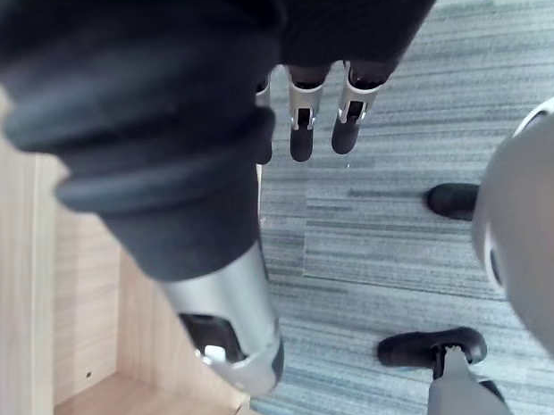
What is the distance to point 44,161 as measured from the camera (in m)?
0.23

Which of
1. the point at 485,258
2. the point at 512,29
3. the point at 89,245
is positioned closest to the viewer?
the point at 485,258

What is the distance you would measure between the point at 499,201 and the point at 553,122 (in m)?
0.05

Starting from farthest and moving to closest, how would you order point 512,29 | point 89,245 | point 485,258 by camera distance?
point 89,245 > point 512,29 > point 485,258

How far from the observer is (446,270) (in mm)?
522

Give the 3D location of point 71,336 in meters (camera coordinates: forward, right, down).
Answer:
(0.566, -0.448, 0.281)

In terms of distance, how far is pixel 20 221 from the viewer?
23.0cm

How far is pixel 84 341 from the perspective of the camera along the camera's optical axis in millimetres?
590

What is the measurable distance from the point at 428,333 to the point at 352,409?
233mm

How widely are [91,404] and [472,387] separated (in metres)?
0.70

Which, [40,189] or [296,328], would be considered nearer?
[40,189]

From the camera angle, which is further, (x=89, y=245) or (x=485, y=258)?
(x=89, y=245)

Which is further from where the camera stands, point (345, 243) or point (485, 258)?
point (345, 243)

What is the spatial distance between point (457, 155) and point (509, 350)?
370 millimetres

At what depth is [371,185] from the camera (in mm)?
574

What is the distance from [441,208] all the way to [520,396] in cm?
36.9

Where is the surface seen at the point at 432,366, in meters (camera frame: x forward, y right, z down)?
(0.489, 0.286, 0.292)

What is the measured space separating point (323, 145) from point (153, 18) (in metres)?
0.60

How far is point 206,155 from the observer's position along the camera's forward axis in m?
0.04

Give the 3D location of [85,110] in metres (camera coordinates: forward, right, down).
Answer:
(0.036, -0.025, -0.013)

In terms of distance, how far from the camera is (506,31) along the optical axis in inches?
20.11

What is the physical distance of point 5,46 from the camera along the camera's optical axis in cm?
3.2

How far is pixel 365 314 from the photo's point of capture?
0.56 meters
